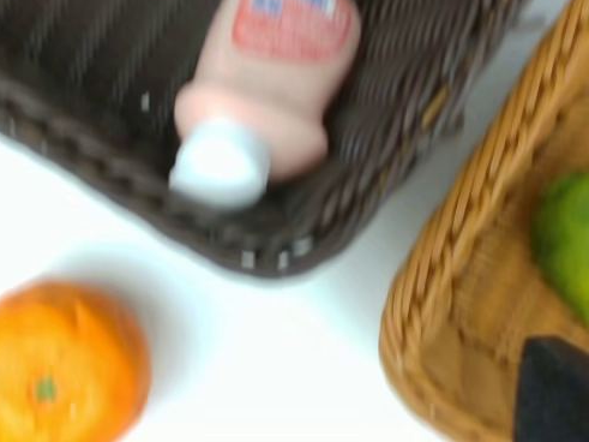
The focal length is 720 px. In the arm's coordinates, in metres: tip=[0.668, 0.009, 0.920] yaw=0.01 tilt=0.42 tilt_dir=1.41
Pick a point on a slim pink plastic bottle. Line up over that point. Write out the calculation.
Slim pink plastic bottle: pixel (283, 35)
Going straight down, the gripper lands at: (180, 276)
Gap right in the image ≈ 0.036 m
Gap up in the image ≈ 0.093 m
Image right, in the arm's axes = (cos(yaw), sin(yaw)) = (cos(0.01), sin(0.01)) = (1.000, 0.010)
Image up, in the arm's axes = (-sin(yaw), cos(yaw)) = (-0.010, 1.000)
Move = gap right × image right + gap up × image up = 0.036 × (1.000, 0.010) + 0.093 × (-0.010, 1.000) = (0.035, 0.093) m
Target = tip + move = (0.668, 0.009) + (0.035, 0.093) = (0.703, 0.102) m
Length of the move = √(0.035² + 0.093²) = 0.099 m
Lined up to begin with (within 0.02 m)? 0.099 ≥ 0.02, so no
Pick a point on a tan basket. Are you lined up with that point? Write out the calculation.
Tan basket: pixel (467, 297)
Going straight down, the gripper lands at: (180, 276)
Gap right in the image ≈ 0.115 m
Gap up in the image ≈ -0.008 m
Image right, in the arm's axes = (cos(yaw), sin(yaw)) = (cos(0.01), sin(0.01)) = (1.000, 0.010)
Image up, in the arm's axes = (-sin(yaw), cos(yaw)) = (-0.010, 1.000)
Move = gap right × image right + gap up × image up = 0.115 × (1.000, 0.010) + (-0.008) × (-0.010, 1.000) = (0.115, -0.007) m
Target = tip + move = (0.668, 0.009) + (0.115, -0.007) = (0.783, 0.002) m
Length of the move = √(0.115² + (-0.007)²) = 0.115 m
Lined up (within 0.02 m)? 0.115 ≥ 0.02, so no
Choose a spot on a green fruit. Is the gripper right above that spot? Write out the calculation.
Green fruit: pixel (560, 221)
Going straight down, the gripper lands at: (180, 276)
Gap right in the image ≈ 0.137 m
Gap up in the image ≈ 0.024 m
Image right, in the arm's axes = (cos(yaw), sin(yaw)) = (cos(0.01), sin(0.01)) = (1.000, 0.010)
Image up, in the arm's axes = (-sin(yaw), cos(yaw)) = (-0.010, 1.000)
Move = gap right × image right + gap up × image up = 0.137 × (1.000, 0.010) + 0.024 × (-0.010, 1.000) = (0.137, 0.025) m
Target = tip + move = (0.668, 0.009) + (0.137, 0.025) = (0.805, 0.034) m
Length of the move = √(0.137² + 0.025²) = 0.139 m
Lined up (within 0.02 m)? 0.139 ≥ 0.02, so no
